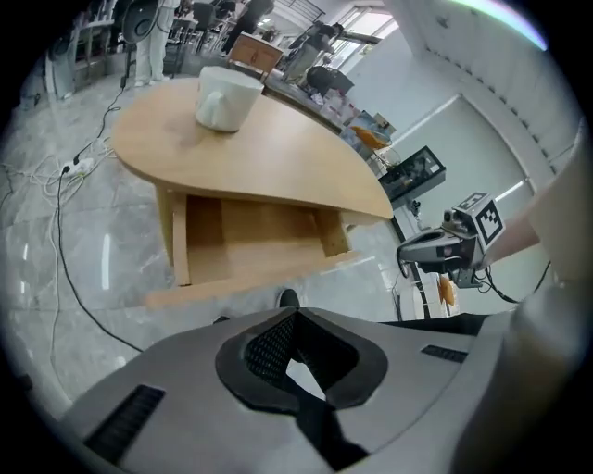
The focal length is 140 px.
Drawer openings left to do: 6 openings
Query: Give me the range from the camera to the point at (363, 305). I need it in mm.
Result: 932 mm
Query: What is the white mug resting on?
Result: the wooden table
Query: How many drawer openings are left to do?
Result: 6 openings
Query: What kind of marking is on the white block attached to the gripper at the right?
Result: a black and white square pattern
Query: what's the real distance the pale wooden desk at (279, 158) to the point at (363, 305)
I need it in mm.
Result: 1090 mm
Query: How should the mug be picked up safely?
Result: grip its handle and keep it upright
